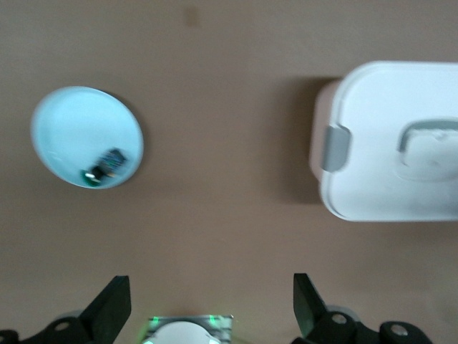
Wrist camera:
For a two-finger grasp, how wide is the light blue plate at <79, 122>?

20.5 cm

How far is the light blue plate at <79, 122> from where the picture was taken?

50.1 cm

